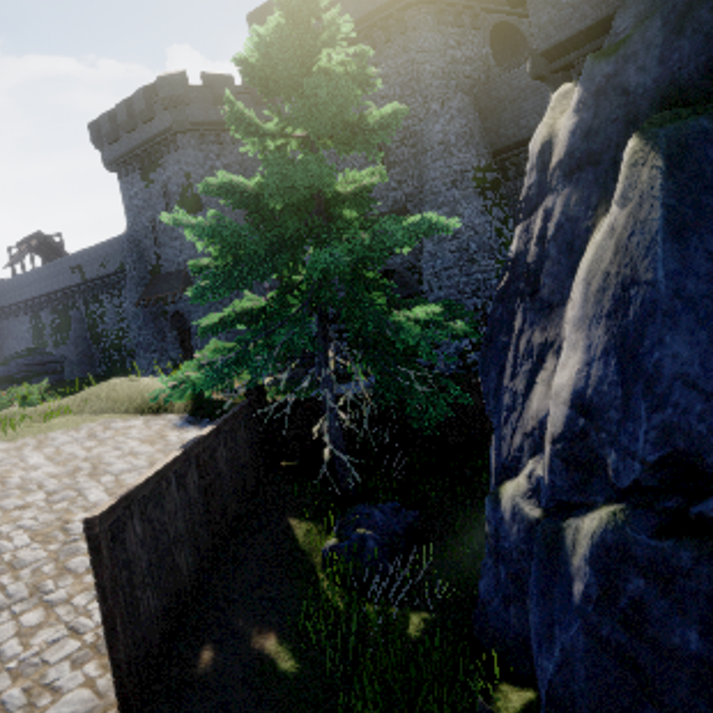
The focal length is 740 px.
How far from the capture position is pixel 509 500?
383 inches

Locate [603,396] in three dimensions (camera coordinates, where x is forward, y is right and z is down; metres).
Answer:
(7.49, 2.56, 0.42)

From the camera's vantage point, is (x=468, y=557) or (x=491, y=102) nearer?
(x=468, y=557)

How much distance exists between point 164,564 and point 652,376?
617 centimetres

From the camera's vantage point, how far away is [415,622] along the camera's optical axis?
35.7 feet

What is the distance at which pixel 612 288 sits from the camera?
7703 millimetres

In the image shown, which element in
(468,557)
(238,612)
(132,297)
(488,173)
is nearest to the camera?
(238,612)

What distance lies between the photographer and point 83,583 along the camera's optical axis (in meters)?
11.2

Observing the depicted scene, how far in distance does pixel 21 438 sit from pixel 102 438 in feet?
7.29

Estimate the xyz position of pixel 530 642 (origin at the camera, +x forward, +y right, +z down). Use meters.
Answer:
(9.08, 2.08, 3.25)

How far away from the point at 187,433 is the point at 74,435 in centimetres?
232

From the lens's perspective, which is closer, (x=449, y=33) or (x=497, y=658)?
(x=497, y=658)

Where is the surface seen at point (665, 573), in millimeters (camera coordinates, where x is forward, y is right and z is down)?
(6642, 2775, 1925)

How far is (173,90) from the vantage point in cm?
4126

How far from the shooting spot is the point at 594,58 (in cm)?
993

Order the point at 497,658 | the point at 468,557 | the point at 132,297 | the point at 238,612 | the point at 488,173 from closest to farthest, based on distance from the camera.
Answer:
the point at 497,658
the point at 238,612
the point at 468,557
the point at 488,173
the point at 132,297

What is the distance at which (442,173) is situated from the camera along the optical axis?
2703cm

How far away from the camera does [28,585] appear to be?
447 inches

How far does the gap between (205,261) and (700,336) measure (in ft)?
31.4

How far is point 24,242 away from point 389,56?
61.3 metres

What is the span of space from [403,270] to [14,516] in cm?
1956

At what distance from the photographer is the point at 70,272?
67.5 metres

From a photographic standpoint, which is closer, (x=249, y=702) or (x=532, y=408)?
(x=249, y=702)
